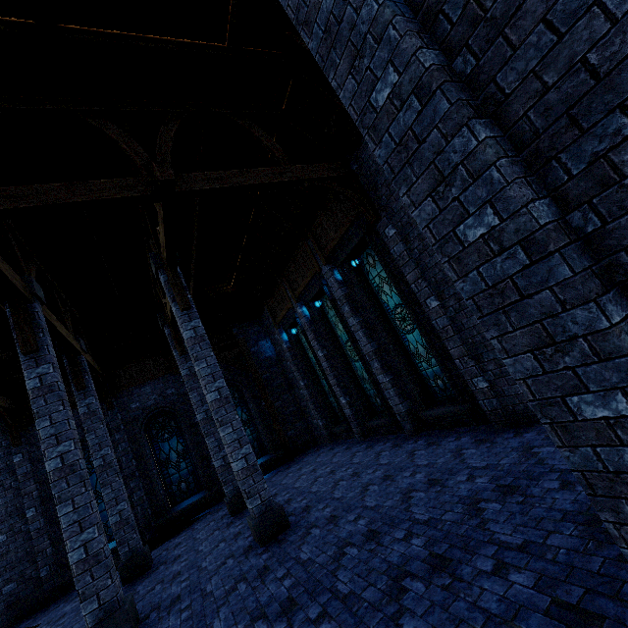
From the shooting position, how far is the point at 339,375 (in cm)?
1204

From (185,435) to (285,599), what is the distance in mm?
10536

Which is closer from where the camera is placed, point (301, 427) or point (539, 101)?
point (539, 101)

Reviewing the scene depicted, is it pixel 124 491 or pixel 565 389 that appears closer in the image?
pixel 565 389

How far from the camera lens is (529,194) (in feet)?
6.99

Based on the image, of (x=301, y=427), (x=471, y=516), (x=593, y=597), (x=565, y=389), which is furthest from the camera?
(x=301, y=427)

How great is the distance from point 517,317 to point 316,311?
973cm

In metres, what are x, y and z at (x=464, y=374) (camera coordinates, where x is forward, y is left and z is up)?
(6.86, -3.29, -1.32)

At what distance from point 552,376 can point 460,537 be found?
2773 millimetres

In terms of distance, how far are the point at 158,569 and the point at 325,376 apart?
25.4 feet

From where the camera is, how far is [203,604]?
5316 millimetres

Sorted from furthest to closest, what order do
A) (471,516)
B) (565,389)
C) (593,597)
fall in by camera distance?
(471,516), (593,597), (565,389)

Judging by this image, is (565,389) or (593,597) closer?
(565,389)

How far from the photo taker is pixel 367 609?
3.45 metres

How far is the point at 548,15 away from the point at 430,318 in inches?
225

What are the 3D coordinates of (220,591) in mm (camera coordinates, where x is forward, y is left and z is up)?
(5504, 1643, -4859)

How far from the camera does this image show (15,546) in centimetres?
1051

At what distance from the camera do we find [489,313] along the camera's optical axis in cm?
256

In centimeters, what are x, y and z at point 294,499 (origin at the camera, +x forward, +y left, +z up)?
(852, 52, -504)

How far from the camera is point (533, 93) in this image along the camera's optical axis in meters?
2.14

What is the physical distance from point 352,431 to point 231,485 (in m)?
4.88

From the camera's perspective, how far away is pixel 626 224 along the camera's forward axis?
1.95m

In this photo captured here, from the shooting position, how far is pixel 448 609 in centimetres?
296
